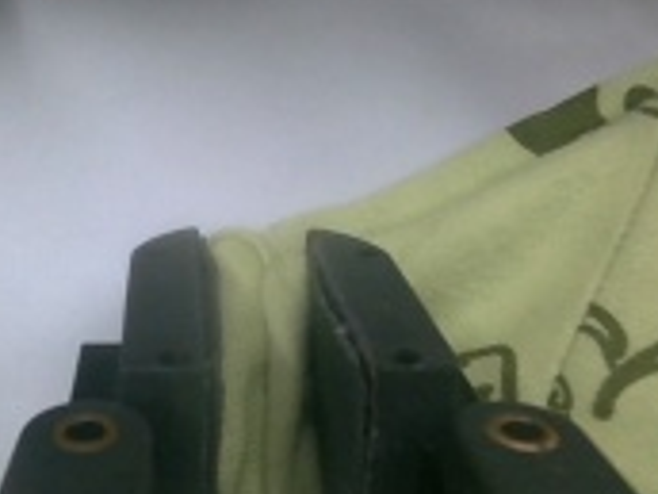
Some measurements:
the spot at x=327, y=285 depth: 92 millimeters
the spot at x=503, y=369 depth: 100 millimeters
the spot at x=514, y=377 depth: 100 millimeters
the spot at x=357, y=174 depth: 149 millimeters
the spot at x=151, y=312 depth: 85 millimeters
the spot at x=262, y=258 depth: 110 millimeters
